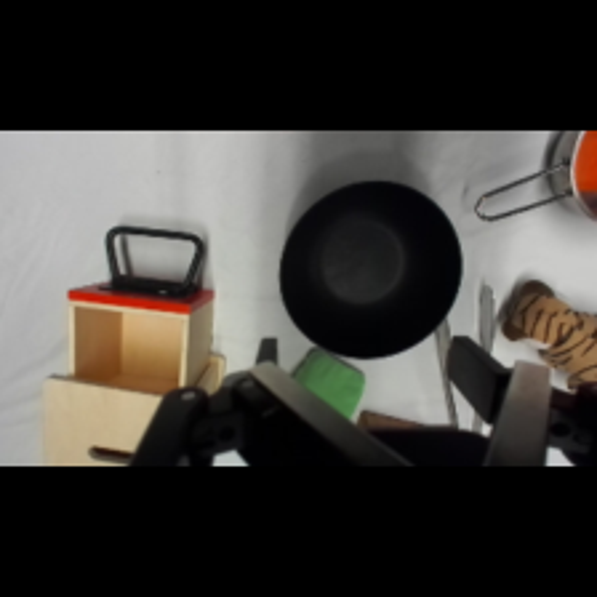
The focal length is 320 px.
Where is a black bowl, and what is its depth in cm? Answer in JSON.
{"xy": [371, 270], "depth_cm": 37.9}
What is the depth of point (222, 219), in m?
0.369
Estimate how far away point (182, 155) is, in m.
0.350
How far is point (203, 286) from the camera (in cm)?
39.2
